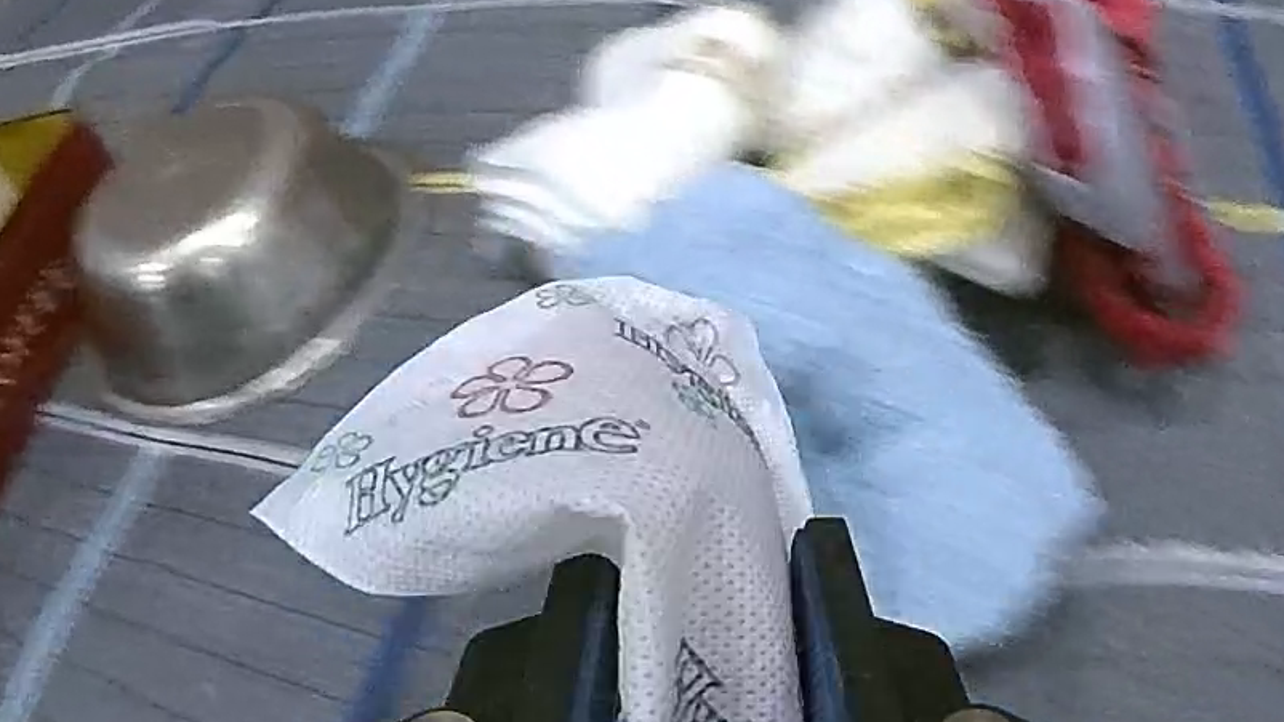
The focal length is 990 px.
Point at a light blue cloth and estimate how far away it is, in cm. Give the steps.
Pixel: (961, 497)
Opposite edges: (675, 197), (1043, 600)
Size in the image = √((1043 - 675)² + (600 - 197)²) = 546 px
True size ≈ 10.2 cm
Depth = focal length × true size / size in the image = 990 × 10.2 / 546 = 18.5 cm
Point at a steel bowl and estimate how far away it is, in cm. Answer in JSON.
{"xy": [240, 237], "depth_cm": 25.3}
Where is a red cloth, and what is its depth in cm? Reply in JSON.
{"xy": [1166, 316], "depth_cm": 19.3}
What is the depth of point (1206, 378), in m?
0.21
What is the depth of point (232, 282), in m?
0.25
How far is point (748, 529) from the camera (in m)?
0.11
